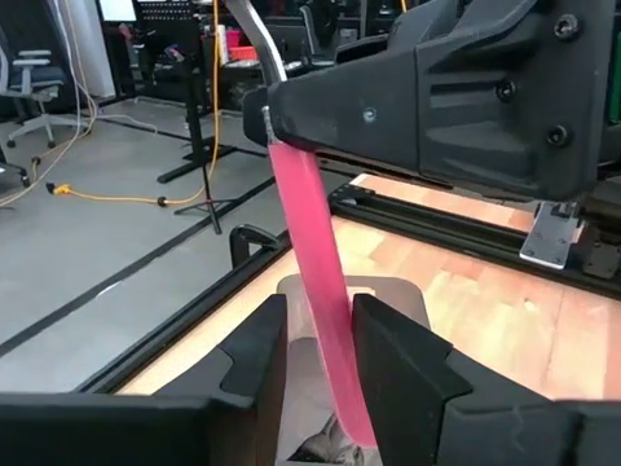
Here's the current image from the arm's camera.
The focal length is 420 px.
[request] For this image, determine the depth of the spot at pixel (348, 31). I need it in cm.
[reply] 331.8
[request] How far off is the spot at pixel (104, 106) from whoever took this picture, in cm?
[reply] 441.1
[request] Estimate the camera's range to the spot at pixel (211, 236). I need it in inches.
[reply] 89.8
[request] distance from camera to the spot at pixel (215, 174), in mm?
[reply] 2984
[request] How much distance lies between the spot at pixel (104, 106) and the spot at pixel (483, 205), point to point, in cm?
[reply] 468.5
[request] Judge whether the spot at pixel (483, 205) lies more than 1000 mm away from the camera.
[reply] nope
